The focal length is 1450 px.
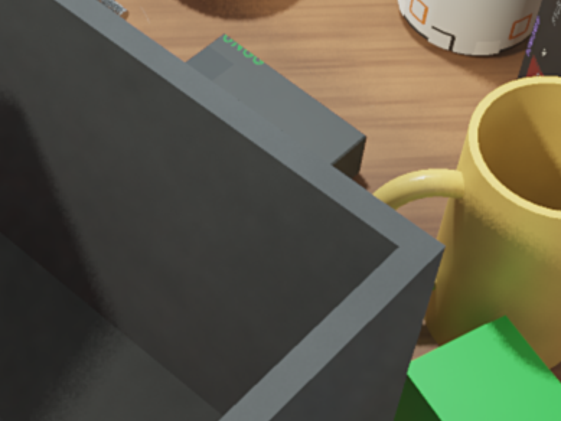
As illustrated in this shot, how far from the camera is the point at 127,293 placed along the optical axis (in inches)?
21.66

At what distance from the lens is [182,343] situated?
21.41 inches

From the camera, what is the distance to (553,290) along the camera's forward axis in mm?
534

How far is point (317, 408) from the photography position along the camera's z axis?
1.319ft

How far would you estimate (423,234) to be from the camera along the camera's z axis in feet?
1.345
